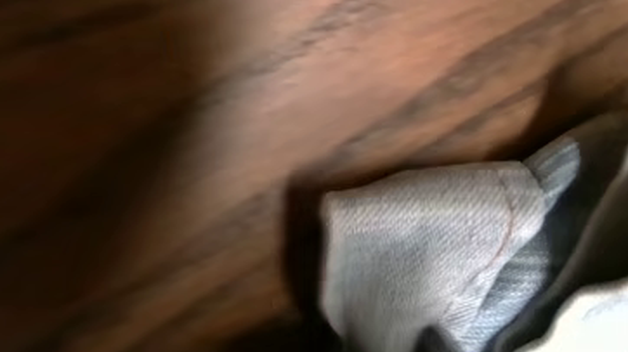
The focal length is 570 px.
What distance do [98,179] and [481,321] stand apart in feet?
0.216

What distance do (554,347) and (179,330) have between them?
0.207ft

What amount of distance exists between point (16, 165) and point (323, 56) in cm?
4.2

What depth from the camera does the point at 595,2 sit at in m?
0.093

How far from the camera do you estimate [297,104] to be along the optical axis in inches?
3.29

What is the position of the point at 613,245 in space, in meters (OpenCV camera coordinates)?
(0.051, 0.012, 0.091)

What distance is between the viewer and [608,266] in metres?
0.092

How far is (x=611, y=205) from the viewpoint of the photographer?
90 mm

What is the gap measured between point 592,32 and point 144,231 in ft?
0.267

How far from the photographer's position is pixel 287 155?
0.085 m

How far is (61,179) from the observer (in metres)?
0.078

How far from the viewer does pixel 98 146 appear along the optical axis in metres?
0.078

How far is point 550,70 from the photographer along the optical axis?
9.5cm

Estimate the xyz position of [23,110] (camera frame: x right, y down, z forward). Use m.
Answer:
(-0.036, -0.008, 0.074)

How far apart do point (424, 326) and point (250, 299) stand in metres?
0.028

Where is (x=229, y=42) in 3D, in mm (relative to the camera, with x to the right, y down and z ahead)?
(-11, -18, 78)

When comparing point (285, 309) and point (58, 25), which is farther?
point (285, 309)

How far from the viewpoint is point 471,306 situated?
0.095m

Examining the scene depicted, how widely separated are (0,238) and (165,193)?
0.068 feet
